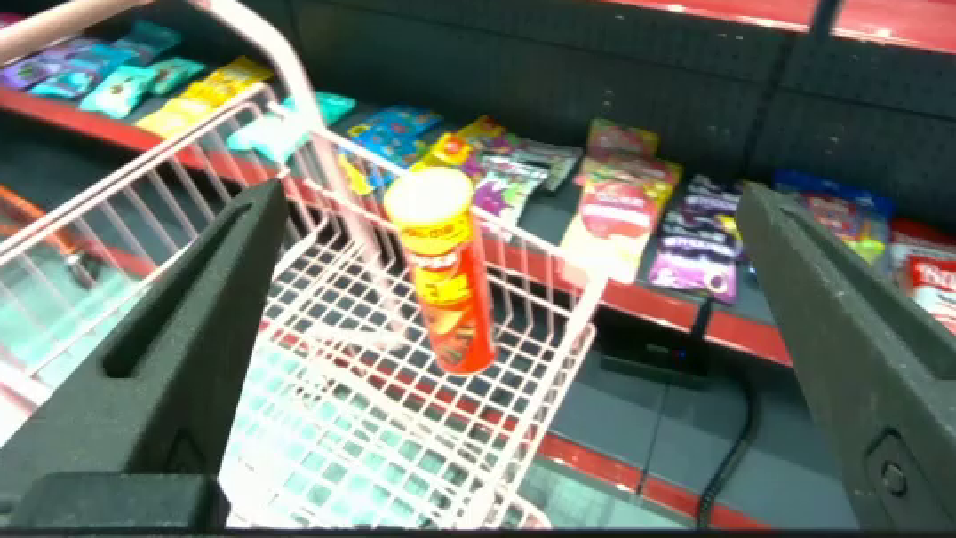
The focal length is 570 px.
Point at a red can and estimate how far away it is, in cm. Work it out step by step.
Pixel: (445, 283)
Edge pixels: (410, 274), (484, 263)
Span in pixels = sqrt((484 - 410)^2 + (274 - 263)^2) = 75 px
True span ≈ 6.2 cm
Distance = focal length * true span / span in pixels = 570 * 6.2 / 75 = 47.1 cm
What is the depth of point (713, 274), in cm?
72.6
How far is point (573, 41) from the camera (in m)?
0.867
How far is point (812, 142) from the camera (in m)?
0.821
